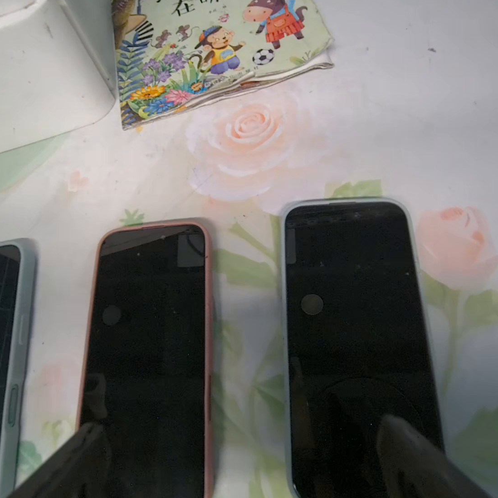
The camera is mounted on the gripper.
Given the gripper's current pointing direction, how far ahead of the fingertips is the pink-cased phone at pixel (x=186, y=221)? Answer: 12.4 cm.
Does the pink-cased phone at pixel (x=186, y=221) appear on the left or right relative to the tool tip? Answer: Left.
